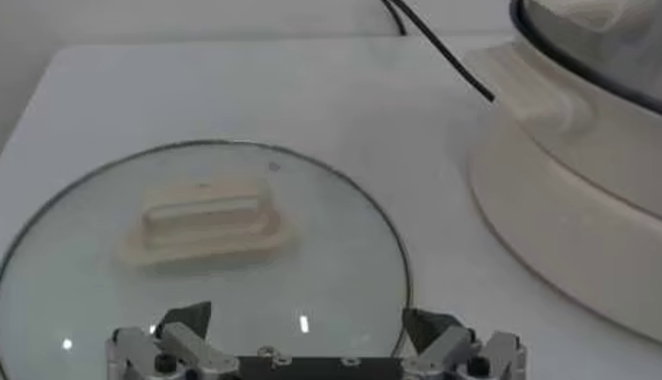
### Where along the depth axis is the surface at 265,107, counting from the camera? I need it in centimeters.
I'd estimate 48.5cm.

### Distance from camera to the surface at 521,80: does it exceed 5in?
Yes

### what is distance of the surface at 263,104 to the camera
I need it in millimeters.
The surface at 263,104 sits about 487mm away.

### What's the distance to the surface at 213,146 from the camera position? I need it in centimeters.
Roughly 41.7cm.

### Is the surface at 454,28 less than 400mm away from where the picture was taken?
No

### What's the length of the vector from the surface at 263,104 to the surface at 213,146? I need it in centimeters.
Around 9.2cm.

